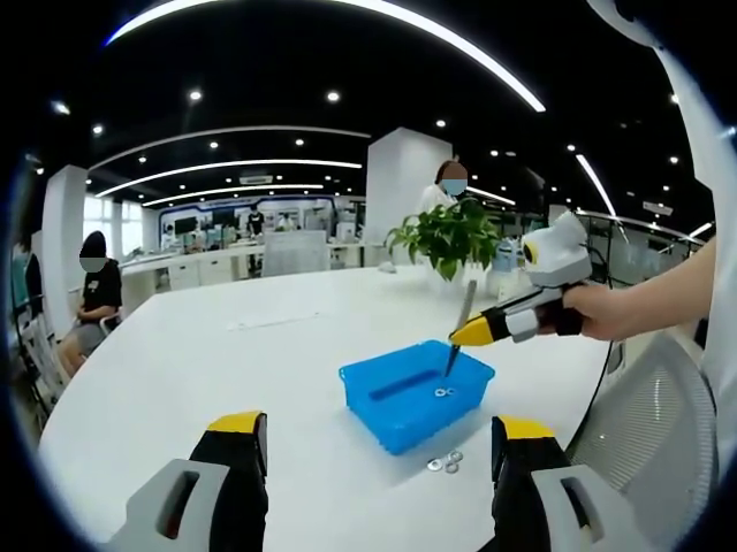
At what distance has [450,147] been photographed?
2966 mm

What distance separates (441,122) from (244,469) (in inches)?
146.09

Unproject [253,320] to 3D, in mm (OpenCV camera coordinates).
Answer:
(-321, 54, 548)

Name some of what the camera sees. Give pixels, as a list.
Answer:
- container (393, 420)

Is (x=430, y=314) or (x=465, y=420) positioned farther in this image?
(x=430, y=314)

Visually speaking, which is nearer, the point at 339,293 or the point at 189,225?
the point at 339,293

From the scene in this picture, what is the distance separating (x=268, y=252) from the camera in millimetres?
1484

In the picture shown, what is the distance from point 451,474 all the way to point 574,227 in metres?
0.277

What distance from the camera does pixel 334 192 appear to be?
467.0cm

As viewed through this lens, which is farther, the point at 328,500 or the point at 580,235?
the point at 580,235

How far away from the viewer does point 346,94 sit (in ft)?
6.987

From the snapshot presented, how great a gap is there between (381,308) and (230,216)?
4.919 metres

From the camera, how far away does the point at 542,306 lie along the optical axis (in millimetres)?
206

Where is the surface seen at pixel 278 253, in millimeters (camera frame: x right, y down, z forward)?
(-697, -304, 1509)

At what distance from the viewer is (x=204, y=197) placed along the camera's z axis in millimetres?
3841

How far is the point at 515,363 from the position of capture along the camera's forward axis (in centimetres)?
38.2

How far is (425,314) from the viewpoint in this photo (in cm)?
62.5

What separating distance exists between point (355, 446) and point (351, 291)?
635mm
